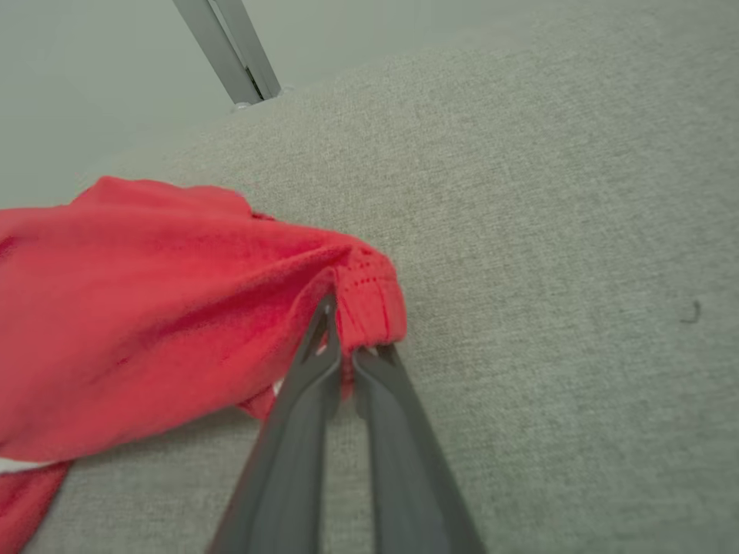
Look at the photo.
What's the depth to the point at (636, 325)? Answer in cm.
11.8 centimeters
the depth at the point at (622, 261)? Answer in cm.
13.0 centimeters
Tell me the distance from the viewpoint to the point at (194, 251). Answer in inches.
4.6 inches
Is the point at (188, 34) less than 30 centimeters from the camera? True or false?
false
